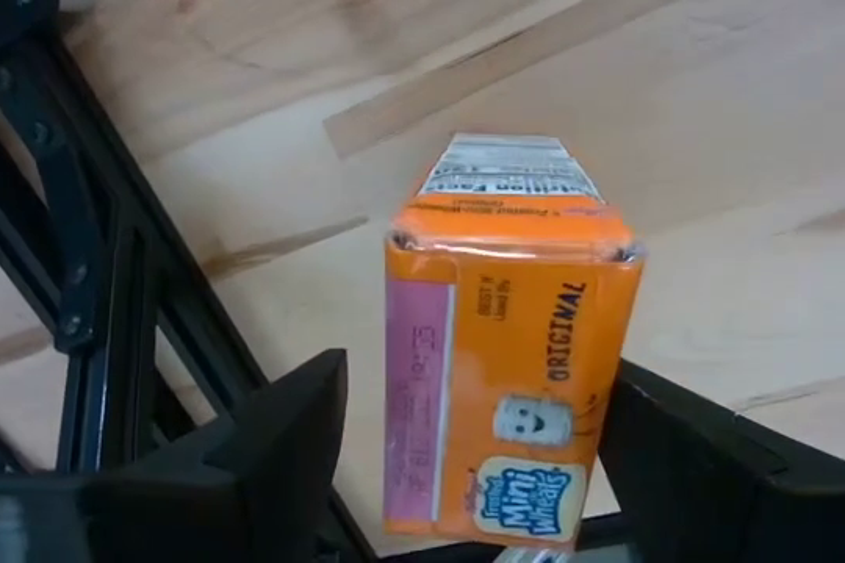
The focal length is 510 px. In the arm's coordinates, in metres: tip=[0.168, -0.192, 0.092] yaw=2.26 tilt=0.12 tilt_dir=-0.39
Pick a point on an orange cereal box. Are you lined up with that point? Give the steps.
Orange cereal box: at (509, 360)
Going straight down, the gripper lands at: (472, 374)
Error right in the picture ≈ 0.006 m
Error up in the picture ≈ 0.014 m
Picture right, in the arm's axes = (cos(yaw), sin(yaw)) = (cos(2.26), sin(2.26)) = (-0.636, 0.772)
Picture up, in the arm's axes = (-sin(yaw), cos(yaw)) = (-0.772, -0.636)
Move = error right × picture right + error up × picture up = 0.006 × (-0.636, 0.772) + 0.014 × (-0.772, -0.636) = (-0.015, -0.004) m
Target = tip + move = (0.168, -0.192) + (-0.015, -0.004) = (0.153, -0.196) m
Distance to move = √((-0.015)² + (-0.004)²) = 0.016 m
Lined up (within 0.02 m)? 0.016 < 0.02, so yes
